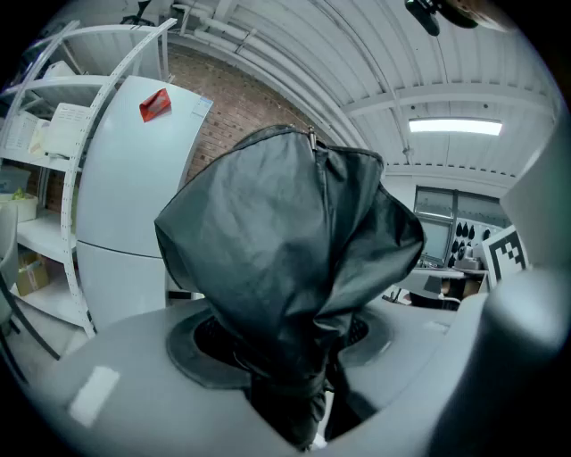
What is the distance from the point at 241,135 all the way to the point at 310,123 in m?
1.121

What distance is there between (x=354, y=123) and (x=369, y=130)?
0.387m

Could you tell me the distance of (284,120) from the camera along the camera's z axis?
140.6 centimetres

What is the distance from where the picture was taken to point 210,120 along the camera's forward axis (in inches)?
37.64

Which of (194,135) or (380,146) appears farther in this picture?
(380,146)

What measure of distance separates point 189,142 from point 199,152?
24.75 inches

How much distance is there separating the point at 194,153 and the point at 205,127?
10.91 inches

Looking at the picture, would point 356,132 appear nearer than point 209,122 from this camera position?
No

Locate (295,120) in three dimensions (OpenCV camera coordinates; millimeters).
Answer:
(147, -1410, 1499)

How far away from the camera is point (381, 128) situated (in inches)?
67.90

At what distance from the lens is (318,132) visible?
70.19 inches

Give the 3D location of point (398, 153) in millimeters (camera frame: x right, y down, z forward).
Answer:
(2381, -1531, 2119)

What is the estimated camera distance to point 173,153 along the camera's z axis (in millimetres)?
464

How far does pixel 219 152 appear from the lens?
1084mm

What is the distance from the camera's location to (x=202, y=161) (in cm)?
101.5

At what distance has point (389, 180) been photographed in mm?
2610

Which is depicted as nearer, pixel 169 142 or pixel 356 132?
pixel 169 142

